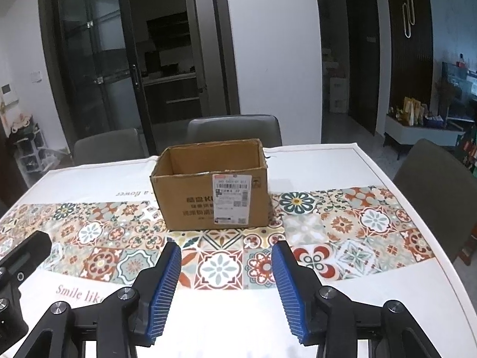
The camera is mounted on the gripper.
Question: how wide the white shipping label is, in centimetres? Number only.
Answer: 7.3

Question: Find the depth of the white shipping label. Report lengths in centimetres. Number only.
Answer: 46.3

